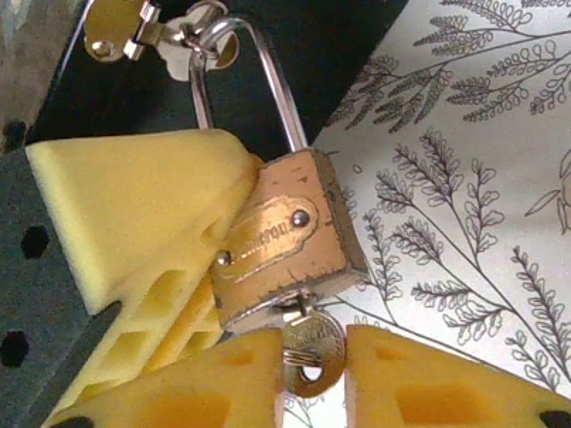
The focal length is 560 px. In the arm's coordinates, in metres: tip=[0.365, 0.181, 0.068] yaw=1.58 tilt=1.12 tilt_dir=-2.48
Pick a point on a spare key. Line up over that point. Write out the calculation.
Spare key: at (332, 340)
Spot straight below the gripper: (318, 354)
Error right in the picture ≈ 0.000 m
Error up in the picture ≈ 0.002 m
Picture right, in the arm's axes = (cos(yaw), sin(yaw)) = (cos(1.58), sin(1.58)) = (-0.009, 1.000)
Picture up, in the arm's axes = (-sin(yaw), cos(yaw)) = (-1.000, -0.009)
Move = error right · picture right + error up · picture up = 0.000 · (-0.009, 1.000) + 0.002 · (-1.000, -0.009) = (-0.002, 0.000) m
Goal = tip + move = (0.365, 0.181) + (-0.002, 0.000) = (0.363, 0.181) m
Distance to move = √((-0.002)² + 0.000²) = 0.002 m
Lined up before the move (within 0.02 m)? 0.002 < 0.02, so yes
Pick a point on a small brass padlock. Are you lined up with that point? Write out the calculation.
Small brass padlock: at (279, 237)
Spot straight below the gripper: (318, 354)
Error right in the picture ≈ -0.005 m
Error up in the picture ≈ 0.020 m
Picture right, in the arm's axes = (cos(yaw), sin(yaw)) = (cos(1.58), sin(1.58)) = (-0.009, 1.000)
Picture up, in the arm's axes = (-sin(yaw), cos(yaw)) = (-1.000, -0.009)
Move = error right · picture right + error up · picture up = -0.005 · (-0.009, 1.000) + 0.020 · (-1.000, -0.009) = (-0.020, -0.005) m
Goal = tip + move = (0.365, 0.181) + (-0.020, -0.005) = (0.345, 0.176) m
Distance to move = √((-0.020)² + (-0.005)²) = 0.021 m
Lined up (within 0.02 m)? 0.021 ≥ 0.02, so no
